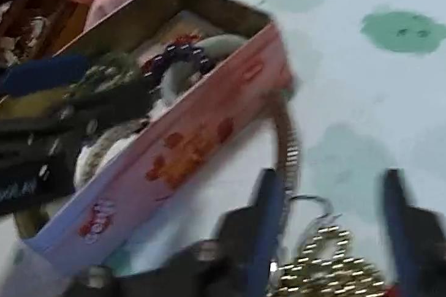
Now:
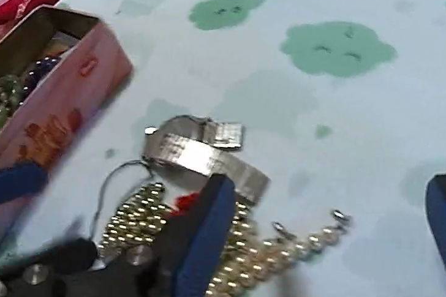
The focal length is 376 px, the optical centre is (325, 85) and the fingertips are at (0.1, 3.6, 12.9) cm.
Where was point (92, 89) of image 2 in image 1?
[251, 97]
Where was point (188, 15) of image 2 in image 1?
[359, 26]
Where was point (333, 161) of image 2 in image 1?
out of view
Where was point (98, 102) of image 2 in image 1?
[253, 113]
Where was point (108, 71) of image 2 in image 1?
[270, 79]
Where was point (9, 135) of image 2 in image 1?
[146, 142]
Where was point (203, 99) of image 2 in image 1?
[398, 136]
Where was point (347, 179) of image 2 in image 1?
out of view
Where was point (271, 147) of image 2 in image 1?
out of view
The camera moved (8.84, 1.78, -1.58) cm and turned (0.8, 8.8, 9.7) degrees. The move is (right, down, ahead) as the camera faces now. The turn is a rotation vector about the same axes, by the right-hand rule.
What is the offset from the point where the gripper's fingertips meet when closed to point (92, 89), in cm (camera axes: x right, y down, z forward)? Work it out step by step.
In image 1: (251, 97)
Lens distortion: too large to triangulate
Estimated depth ≈ 22.9 cm
Right of the camera ≈ -16.4 cm
Down from the camera ≈ 0.3 cm
From the fingertips = (right, down, depth) - fingertips = (-16.4, 0.3, 22.9) - (0.1, 3.6, 12.9) = (-16.5, -3.3, 10.0) cm
Between the fingers? no
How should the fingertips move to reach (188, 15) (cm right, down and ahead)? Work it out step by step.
In image 1: (359, 26)
Lens distortion: too large to triangulate
Estimated depth ≈ 28.9 cm
Right of the camera ≈ -11.2 cm
Down from the camera ≈ -5.8 cm
From the fingertips = (right, down, depth) - fingertips = (-11.2, -5.8, 28.9) - (0.1, 3.6, 12.9) = (-11.3, -9.4, 16.0) cm
Between the fingers? no
